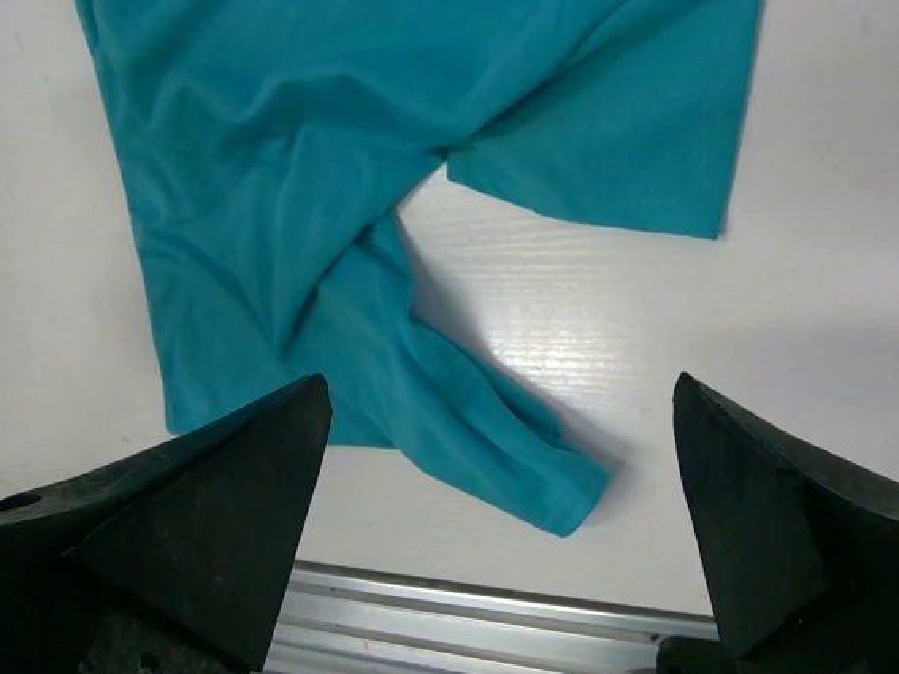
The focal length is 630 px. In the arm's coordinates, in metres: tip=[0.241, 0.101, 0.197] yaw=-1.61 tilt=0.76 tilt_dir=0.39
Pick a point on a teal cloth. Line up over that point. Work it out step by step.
Teal cloth: at (290, 80)
Spot straight below the gripper: (646, 282)
Gap right in the picture ~ -0.195 m
Gap up in the picture ~ 0.106 m
Picture right, in the arm's axes = (cos(yaw), sin(yaw)) = (cos(-1.61), sin(-1.61)) = (-0.039, -0.999)
Picture up, in the arm's axes = (-sin(yaw), cos(yaw)) = (0.999, -0.039)
Move = gap right * picture right + gap up * picture up = -0.195 * (-0.039, -0.999) + 0.106 * (0.999, -0.039) = (0.113, 0.191) m
Goal = tip + move = (0.241, 0.101) + (0.113, 0.191) = (0.354, 0.292) m
Length of the move = sqrt(0.113**2 + 0.191**2) = 0.222 m
Lined up already (within 0.02 m)? 0.222 >= 0.02, so no
